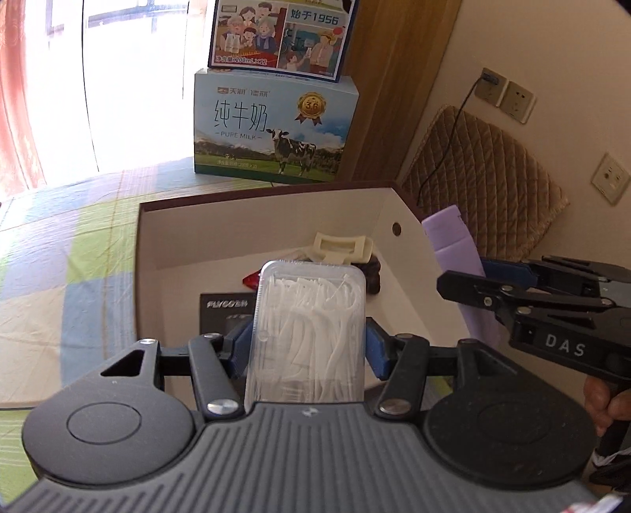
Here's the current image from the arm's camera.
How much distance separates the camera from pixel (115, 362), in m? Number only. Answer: 0.07
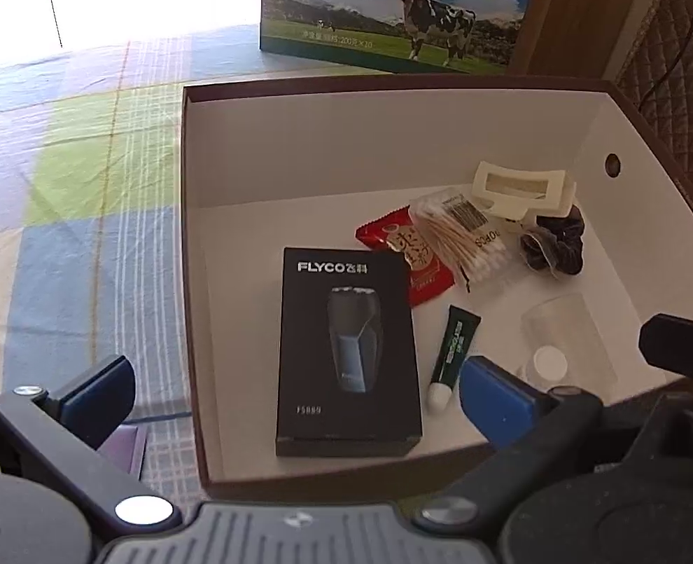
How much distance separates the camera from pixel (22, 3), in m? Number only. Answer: 1.23
